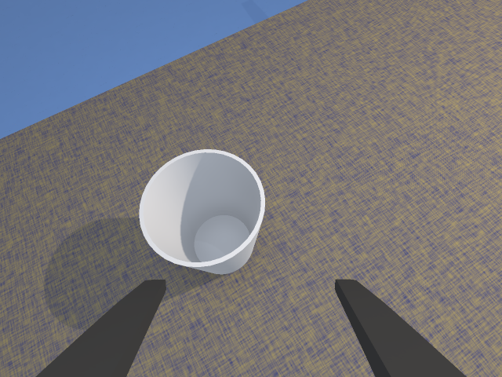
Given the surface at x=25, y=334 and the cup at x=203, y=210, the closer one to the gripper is the cup at x=203, y=210.
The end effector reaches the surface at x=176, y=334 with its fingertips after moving 68 mm to the left, 124 mm down and 125 mm forward.
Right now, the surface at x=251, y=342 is 173 mm from the gripper tips.
